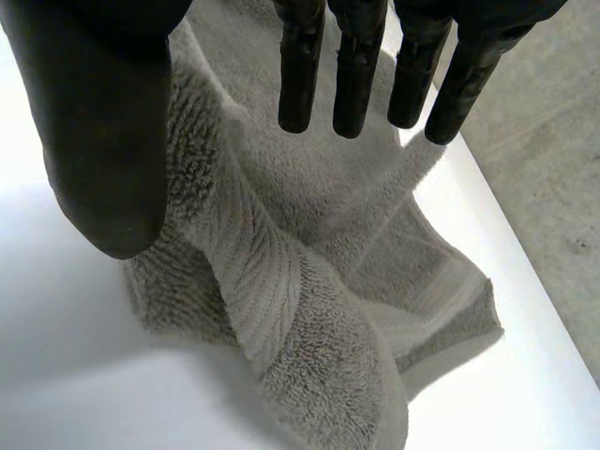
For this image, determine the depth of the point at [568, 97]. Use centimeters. Its depth is about 57.9 centimeters.
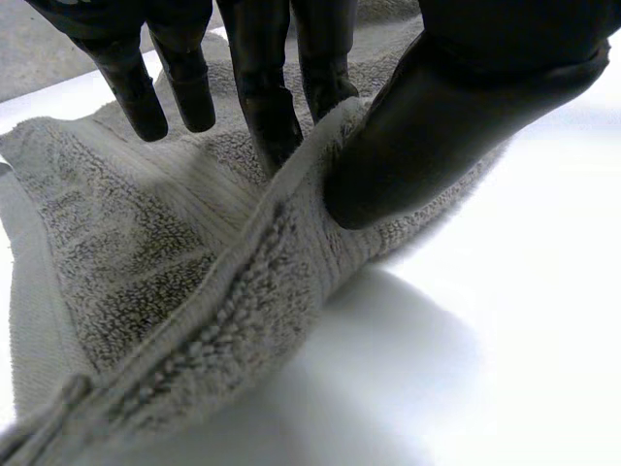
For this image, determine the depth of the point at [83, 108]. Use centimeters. Its depth is about 51.5 centimeters.
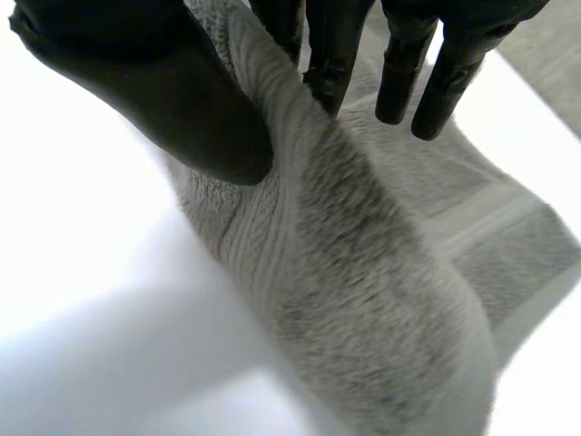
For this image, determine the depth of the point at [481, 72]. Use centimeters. Its depth is about 57.0 centimeters.
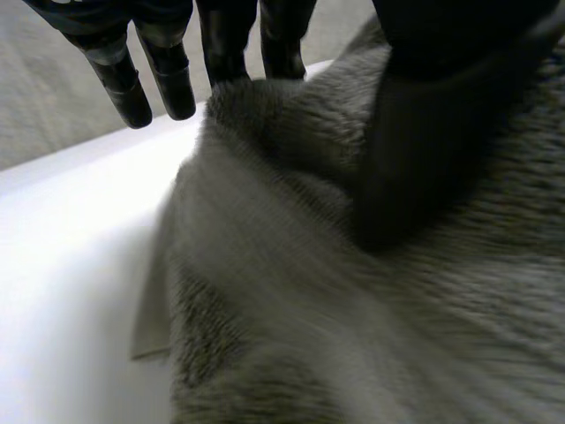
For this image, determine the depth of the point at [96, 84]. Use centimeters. Its depth is about 52.3 centimeters.
